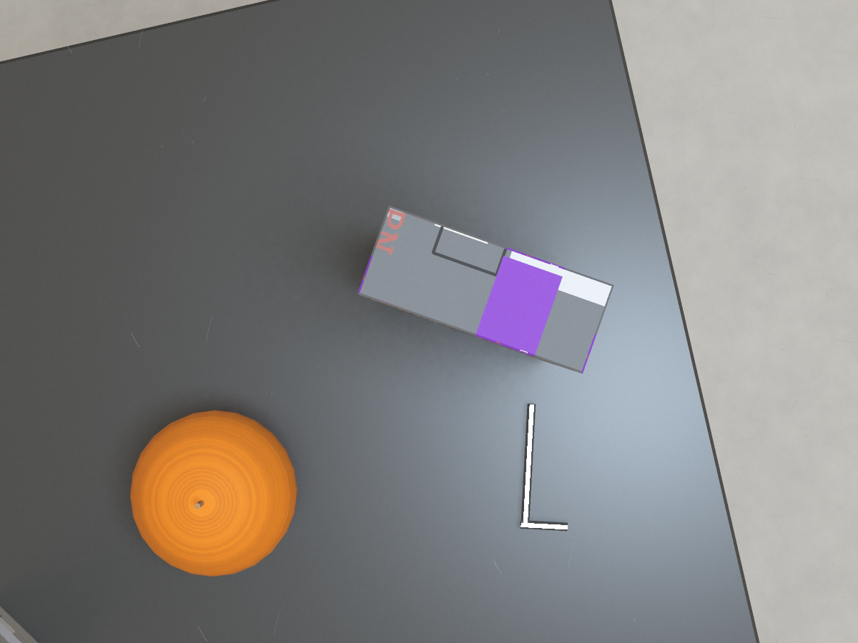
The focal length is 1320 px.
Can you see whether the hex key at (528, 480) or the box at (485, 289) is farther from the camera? The hex key.
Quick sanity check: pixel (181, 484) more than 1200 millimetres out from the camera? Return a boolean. False
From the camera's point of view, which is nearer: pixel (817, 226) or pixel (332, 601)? Pixel (332, 601).
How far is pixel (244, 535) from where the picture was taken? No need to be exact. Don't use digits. Six hundred six millimetres.
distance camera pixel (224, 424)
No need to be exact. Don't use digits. Six hundred eighteen millimetres.
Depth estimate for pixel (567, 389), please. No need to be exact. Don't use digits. Six hundred seventy-two millimetres.
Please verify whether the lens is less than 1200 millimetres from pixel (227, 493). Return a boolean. True
